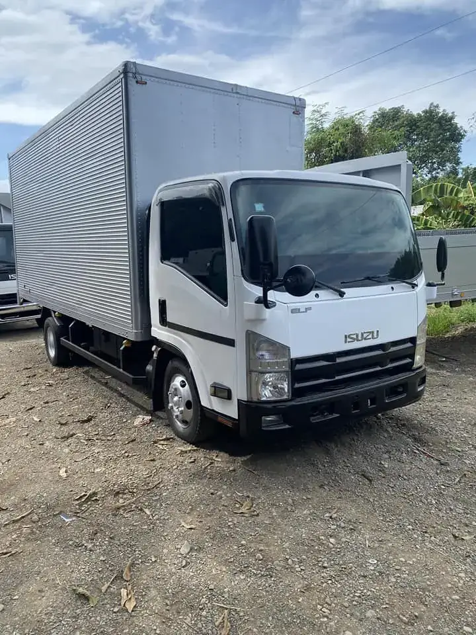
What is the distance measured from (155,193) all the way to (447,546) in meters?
3.72

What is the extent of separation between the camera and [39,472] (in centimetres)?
463

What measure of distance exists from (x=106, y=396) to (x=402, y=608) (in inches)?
182

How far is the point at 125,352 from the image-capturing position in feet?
19.4

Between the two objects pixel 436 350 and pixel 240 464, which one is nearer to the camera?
pixel 240 464

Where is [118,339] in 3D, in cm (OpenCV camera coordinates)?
(-137, 25, 614)

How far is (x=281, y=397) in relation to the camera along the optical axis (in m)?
3.92

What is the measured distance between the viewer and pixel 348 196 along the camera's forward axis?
450cm

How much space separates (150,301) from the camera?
520cm

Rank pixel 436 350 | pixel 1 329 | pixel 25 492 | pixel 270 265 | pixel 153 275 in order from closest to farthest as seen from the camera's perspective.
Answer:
1. pixel 270 265
2. pixel 25 492
3. pixel 153 275
4. pixel 436 350
5. pixel 1 329

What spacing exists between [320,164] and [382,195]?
789 inches

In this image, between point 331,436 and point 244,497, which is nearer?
point 244,497

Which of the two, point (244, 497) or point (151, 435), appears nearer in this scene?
point (244, 497)

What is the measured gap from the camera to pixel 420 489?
4160 mm

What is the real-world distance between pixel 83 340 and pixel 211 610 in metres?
5.12

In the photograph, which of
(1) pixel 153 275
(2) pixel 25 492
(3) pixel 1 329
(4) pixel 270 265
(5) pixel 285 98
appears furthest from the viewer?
(3) pixel 1 329

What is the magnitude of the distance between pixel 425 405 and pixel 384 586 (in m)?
3.22

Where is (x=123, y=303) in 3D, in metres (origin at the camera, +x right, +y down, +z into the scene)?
(-1.18, -0.15, 5.51)

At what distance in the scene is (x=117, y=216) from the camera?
17.8 feet

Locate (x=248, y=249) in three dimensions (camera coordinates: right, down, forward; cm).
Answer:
(7, -46, 362)

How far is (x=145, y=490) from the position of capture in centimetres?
424

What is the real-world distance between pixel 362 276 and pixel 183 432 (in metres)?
2.13

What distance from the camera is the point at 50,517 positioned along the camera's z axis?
12.8ft
